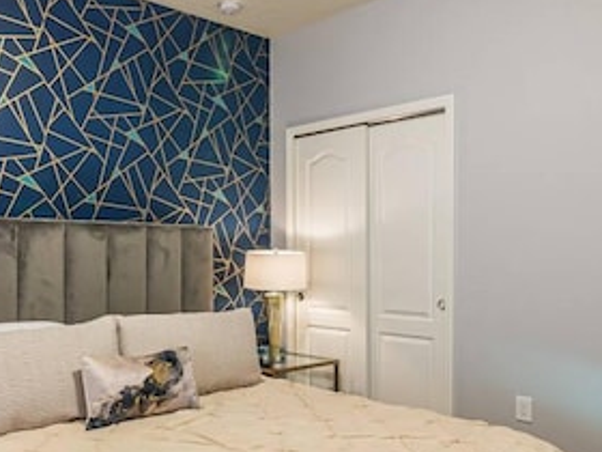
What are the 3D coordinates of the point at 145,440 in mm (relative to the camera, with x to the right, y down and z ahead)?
(-512, 701, 2022)

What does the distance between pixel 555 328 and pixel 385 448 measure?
1578 millimetres

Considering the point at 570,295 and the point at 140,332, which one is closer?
the point at 140,332

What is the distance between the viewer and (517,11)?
3460 mm

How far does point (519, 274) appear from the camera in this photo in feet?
11.2

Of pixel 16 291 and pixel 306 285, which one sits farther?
pixel 306 285

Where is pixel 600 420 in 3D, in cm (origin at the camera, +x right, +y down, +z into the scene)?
(132, 89, 314)

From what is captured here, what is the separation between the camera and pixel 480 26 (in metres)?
3.57

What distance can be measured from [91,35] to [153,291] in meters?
1.42

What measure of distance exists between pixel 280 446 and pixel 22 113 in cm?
213

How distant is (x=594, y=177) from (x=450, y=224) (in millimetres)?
711

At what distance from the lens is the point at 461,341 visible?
11.7 ft

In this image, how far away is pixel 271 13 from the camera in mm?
4063

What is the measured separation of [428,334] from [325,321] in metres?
0.73

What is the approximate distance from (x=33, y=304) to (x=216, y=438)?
1253 millimetres

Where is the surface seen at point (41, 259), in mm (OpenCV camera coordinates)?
(-1217, 156, 2877)

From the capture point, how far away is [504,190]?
11.4ft

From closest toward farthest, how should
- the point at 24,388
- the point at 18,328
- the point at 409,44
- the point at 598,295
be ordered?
the point at 24,388, the point at 18,328, the point at 598,295, the point at 409,44

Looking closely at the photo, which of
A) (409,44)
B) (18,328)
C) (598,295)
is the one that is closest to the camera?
(18,328)

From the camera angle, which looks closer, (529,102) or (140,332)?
(140,332)

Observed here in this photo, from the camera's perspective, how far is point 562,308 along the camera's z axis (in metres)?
3.27

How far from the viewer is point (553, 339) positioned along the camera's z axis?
10.8 ft

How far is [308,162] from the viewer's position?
14.2 feet
